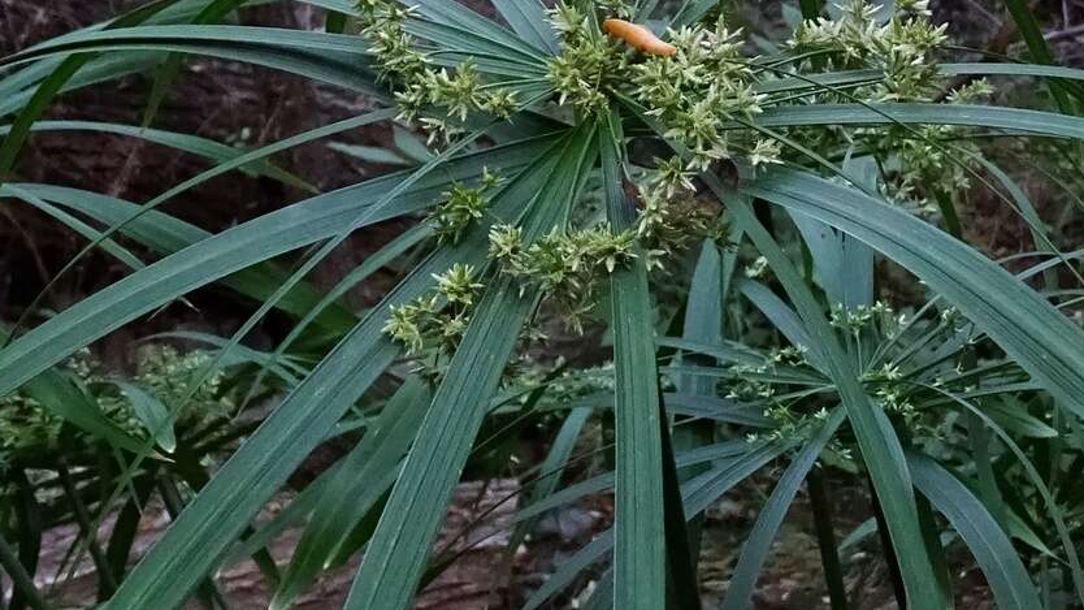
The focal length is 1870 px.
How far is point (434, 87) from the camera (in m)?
0.51
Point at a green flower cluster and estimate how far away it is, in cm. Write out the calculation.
Position in the image: (655, 106)
Opposite edges: (410, 126), (937, 26)
Size in pixels = √((937 − 410)² + (126 − 26)²) = 536 px
Physical size ≈ 14.9 cm
Distance from the camera = focal length × physical size / size in pixels = 1870 × 14.9 / 536 = 52.0 cm
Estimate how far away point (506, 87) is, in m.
0.53
